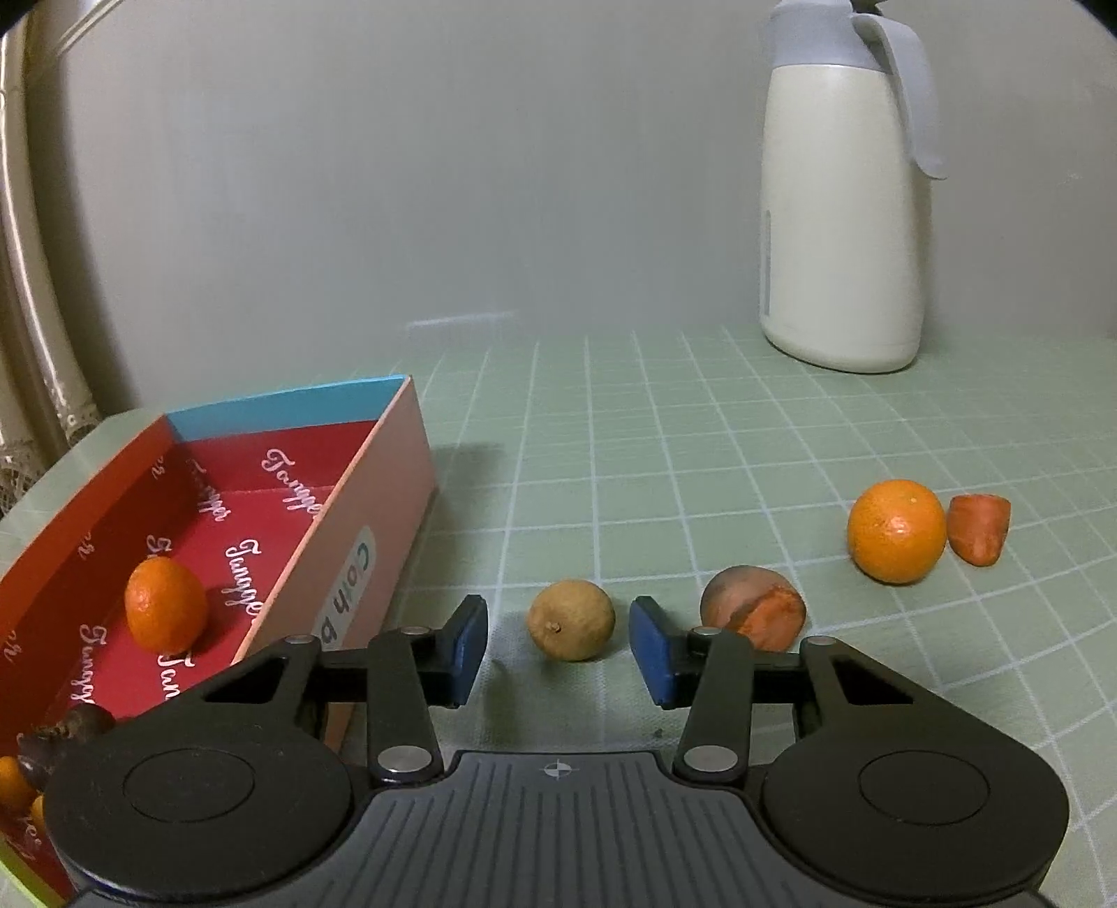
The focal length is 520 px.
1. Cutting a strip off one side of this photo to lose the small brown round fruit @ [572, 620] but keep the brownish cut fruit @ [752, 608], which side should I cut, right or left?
left
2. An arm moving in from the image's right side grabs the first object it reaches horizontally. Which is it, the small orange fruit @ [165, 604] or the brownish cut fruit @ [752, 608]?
the brownish cut fruit
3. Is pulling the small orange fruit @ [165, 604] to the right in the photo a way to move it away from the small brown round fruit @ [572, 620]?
no
